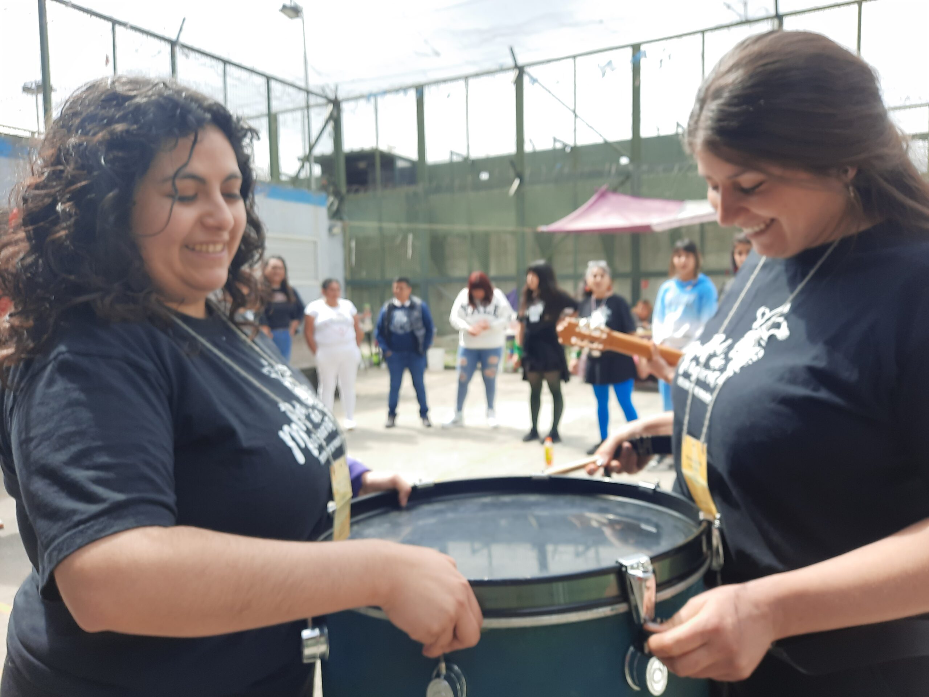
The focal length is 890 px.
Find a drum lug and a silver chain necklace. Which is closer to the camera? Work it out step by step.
Drum lug: at (639, 587), depth ~ 96.5 cm
Silver chain necklace: at (724, 328), depth ~ 124.3 cm
Compare the depths: 96.5 < 124.3
Closer to the camera: drum lug
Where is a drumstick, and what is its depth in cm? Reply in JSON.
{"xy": [571, 465], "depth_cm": 153.3}
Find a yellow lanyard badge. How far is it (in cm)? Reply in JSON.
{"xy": [341, 498], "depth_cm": 117.0}
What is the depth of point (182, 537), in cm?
88.7
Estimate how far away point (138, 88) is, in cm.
107.7
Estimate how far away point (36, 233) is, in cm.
103.3
